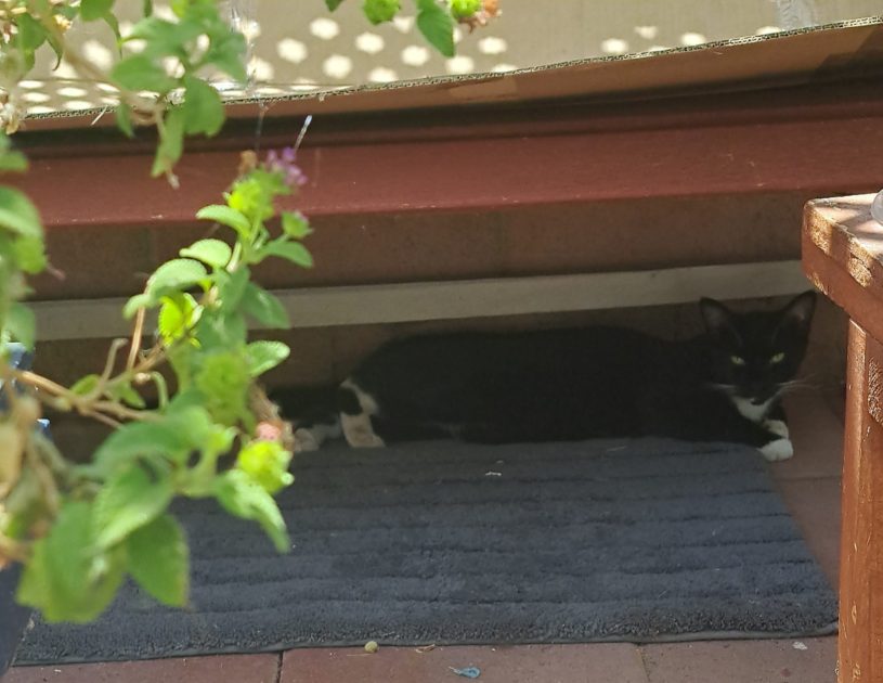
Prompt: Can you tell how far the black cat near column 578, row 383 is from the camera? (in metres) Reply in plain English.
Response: The distance between the camera and the black cat near column 578, row 383 comes out to 1.44 m.

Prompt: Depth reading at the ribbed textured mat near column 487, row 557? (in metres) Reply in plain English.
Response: The camera sees the ribbed textured mat near column 487, row 557 at a depth of 1.23 m.

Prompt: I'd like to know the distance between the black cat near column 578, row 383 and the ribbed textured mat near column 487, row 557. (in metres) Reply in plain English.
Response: Taking depth into account, the black cat near column 578, row 383 and the ribbed textured mat near column 487, row 557 are 0.27 m apart.

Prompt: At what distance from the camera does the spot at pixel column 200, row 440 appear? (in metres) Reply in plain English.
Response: Looking through the camera, the spot at pixel column 200, row 440 is about 0.68 m away.

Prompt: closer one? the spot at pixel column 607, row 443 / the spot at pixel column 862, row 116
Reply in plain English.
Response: Comparing the spot at pixel column 607, row 443 with the spot at pixel column 862, row 116, the nearer to the camera is the spot at pixel column 862, row 116.

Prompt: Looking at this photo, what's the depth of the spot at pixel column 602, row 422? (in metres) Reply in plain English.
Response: In this image, the depth of the spot at pixel column 602, row 422 is roughly 1.43 m.

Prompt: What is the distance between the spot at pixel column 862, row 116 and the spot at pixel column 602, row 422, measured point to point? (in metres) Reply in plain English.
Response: The real-world distance between the spot at pixel column 862, row 116 and the spot at pixel column 602, row 422 is approximately 0.43 m.

